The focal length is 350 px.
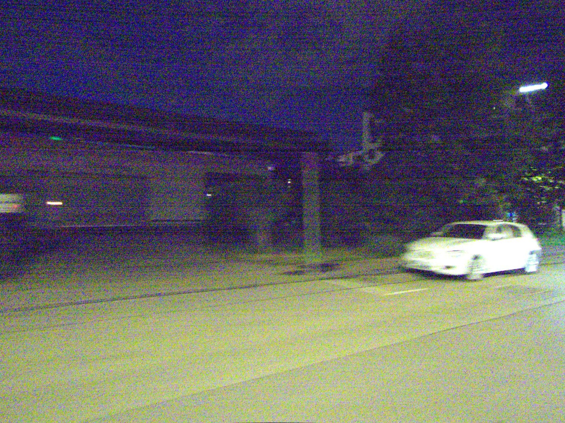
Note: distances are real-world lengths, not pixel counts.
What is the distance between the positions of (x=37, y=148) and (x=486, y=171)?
20318mm

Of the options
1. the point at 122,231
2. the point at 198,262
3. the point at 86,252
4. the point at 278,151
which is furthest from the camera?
the point at 278,151

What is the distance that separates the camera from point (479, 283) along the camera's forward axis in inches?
293

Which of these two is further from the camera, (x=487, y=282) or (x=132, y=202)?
(x=132, y=202)

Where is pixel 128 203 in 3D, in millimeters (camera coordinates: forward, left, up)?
(18362, 8215, 389)

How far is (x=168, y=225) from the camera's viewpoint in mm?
17808

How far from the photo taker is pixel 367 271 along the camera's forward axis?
28.9 feet

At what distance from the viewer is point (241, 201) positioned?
1116 cm

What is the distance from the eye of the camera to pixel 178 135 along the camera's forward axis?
18205 mm

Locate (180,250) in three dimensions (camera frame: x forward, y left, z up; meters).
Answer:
(11.15, 3.29, -1.20)

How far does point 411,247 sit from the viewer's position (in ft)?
29.4

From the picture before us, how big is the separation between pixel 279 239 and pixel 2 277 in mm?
8775

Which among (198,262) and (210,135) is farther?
(210,135)

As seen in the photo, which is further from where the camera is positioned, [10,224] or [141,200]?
[141,200]

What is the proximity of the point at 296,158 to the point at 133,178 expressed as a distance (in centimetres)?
1112

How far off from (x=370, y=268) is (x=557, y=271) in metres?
5.00

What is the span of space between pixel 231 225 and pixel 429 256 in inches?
288

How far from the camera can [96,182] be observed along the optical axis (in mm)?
17557

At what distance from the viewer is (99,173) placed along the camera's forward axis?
17.6 m

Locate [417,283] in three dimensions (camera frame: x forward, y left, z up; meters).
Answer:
(7.35, -2.85, -1.46)

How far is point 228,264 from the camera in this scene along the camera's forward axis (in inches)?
353

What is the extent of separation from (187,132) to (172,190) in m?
4.51

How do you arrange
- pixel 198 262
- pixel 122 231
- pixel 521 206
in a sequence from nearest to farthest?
1. pixel 198 262
2. pixel 122 231
3. pixel 521 206
